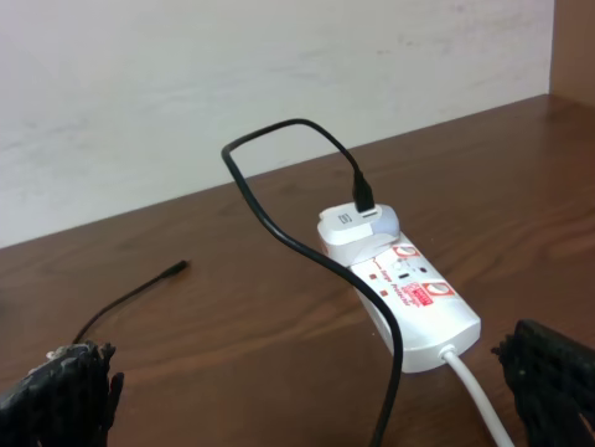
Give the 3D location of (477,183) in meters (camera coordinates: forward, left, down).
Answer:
(0.466, -0.208, -0.047)

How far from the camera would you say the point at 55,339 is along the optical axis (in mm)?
384

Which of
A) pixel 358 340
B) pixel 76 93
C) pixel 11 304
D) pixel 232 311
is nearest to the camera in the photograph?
pixel 358 340

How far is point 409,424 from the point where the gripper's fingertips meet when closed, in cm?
18.9

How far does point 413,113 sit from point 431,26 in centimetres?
12.4

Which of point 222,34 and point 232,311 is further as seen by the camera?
point 222,34

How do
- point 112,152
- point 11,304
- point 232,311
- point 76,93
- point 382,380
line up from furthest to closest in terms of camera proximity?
point 112,152 > point 76,93 > point 11,304 > point 232,311 > point 382,380

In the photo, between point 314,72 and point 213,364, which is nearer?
point 213,364

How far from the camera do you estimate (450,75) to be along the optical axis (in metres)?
0.611

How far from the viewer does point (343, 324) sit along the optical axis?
327 mm

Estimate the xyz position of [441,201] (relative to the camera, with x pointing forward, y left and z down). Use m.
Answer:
(0.449, -0.161, -0.024)

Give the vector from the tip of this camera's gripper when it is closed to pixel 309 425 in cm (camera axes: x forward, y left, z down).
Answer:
(16.5, -0.9, 9.6)

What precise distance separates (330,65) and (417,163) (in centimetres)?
18.5

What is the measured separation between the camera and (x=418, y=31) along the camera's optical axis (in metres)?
0.571

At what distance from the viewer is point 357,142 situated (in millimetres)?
632

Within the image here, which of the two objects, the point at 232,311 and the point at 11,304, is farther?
the point at 11,304

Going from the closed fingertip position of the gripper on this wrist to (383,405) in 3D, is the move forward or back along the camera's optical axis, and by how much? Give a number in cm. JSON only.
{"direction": "forward", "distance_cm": 16.3}

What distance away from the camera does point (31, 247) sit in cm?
56.6

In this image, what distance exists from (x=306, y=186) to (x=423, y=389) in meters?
0.336

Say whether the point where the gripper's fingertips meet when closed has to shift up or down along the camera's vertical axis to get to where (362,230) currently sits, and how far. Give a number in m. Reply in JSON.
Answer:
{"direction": "up", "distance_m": 0.029}

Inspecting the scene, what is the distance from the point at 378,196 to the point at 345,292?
169 millimetres

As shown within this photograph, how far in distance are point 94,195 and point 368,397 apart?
0.497 meters

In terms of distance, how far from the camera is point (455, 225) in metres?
0.408

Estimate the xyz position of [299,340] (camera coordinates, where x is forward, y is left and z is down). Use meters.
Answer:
(0.323, -0.002, 0.094)

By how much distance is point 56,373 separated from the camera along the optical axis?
0.080m

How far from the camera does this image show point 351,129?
62.1 cm

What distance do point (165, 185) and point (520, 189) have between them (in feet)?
1.545
